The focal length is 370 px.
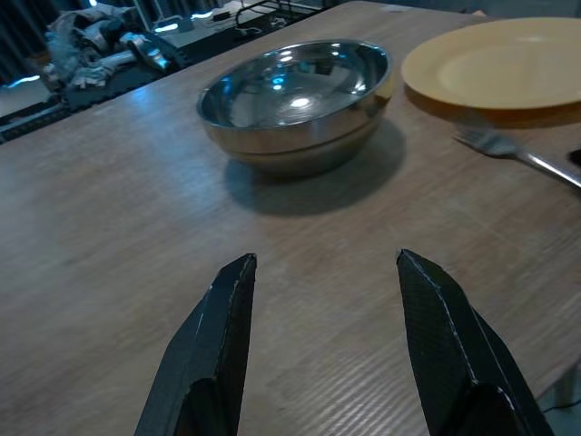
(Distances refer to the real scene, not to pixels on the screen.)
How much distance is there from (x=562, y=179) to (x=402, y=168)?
0.347 feet

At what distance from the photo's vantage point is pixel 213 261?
26.8cm

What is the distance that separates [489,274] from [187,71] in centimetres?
58.1

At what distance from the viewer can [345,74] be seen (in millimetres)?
342

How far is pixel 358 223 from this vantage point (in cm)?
26.3

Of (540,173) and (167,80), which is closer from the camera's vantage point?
(540,173)

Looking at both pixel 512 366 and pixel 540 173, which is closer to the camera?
pixel 512 366

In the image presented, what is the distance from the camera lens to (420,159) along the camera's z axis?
30.0 centimetres

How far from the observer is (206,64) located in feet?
2.097

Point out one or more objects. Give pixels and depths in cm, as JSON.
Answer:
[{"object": "bowl", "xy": [295, 95], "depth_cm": 34.7}]

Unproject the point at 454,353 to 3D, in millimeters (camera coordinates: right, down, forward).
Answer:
(30, 26, 71)

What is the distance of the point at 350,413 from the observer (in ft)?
0.568

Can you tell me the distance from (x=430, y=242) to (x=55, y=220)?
1.122ft

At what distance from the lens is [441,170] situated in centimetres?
28.5

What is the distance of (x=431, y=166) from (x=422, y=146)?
29 mm

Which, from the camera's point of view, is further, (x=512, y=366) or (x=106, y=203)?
(x=106, y=203)

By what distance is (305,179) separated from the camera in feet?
1.039

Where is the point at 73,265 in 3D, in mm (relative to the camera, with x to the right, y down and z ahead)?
(-181, 39, 302)
